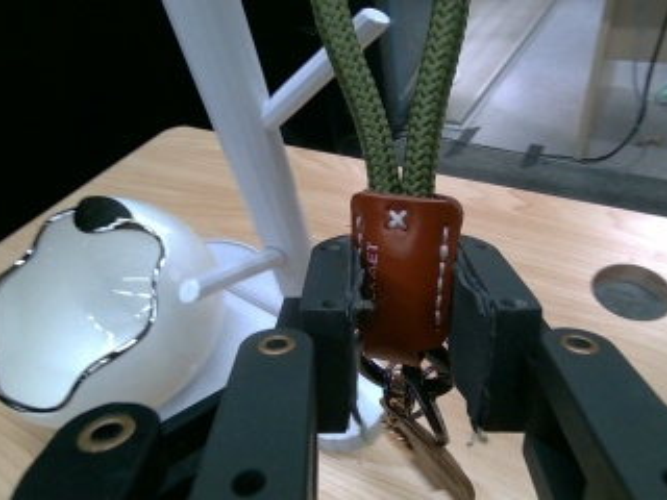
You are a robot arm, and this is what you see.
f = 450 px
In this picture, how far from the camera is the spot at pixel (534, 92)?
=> 176.1 cm.
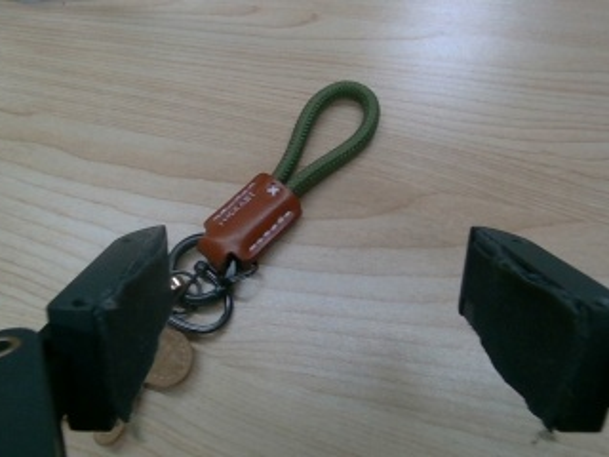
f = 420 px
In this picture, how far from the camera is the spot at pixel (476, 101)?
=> 19.0 cm.
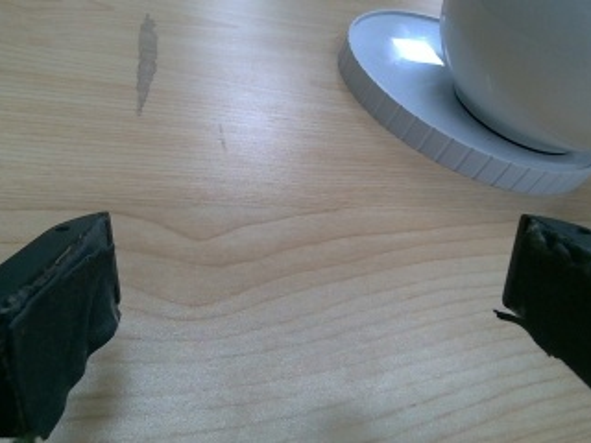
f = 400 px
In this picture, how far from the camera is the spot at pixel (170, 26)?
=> 22.2 cm.
